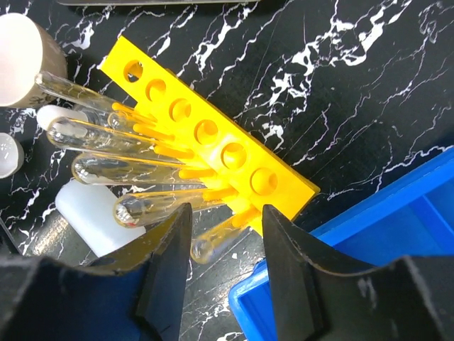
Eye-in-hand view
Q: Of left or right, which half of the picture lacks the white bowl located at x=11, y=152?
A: Right
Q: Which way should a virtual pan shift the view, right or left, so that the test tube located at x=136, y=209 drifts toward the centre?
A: Left
